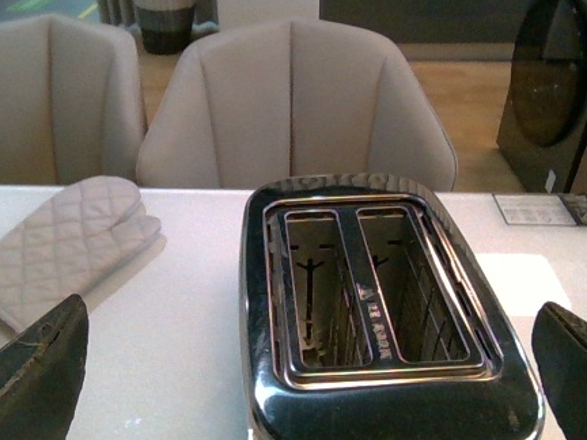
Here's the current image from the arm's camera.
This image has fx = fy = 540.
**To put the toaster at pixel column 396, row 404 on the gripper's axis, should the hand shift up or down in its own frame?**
down

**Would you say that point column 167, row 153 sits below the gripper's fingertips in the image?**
no

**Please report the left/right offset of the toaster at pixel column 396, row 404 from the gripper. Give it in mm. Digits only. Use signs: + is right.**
56

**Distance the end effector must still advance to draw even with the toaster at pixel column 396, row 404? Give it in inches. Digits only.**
4.0

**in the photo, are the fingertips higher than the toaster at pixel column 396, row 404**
yes

